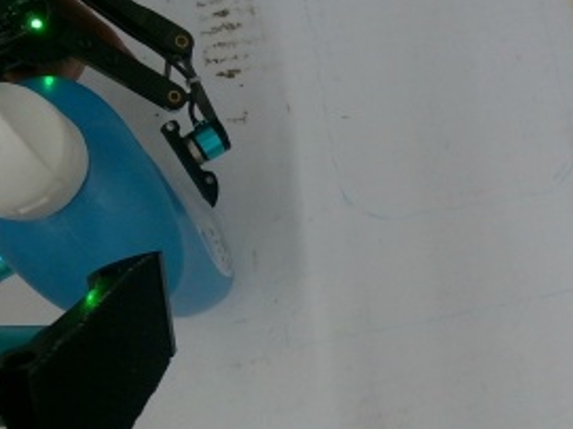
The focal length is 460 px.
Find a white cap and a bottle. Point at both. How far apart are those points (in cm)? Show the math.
White cap: at (5, 148), depth ≈ 10.5 cm
Bottle: at (34, 157), depth ≈ 10.9 cm
Offset in the image plane ≈ 0.5 cm
Depth offset = 10.9 - 10.5 = 0.4 cm
Total distance = √(offset in the image plane² + depth offset²) = √(0.5² + 0.4²) = 0.6 cm
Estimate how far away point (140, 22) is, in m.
0.183
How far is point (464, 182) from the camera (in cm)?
32.8
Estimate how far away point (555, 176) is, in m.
0.337
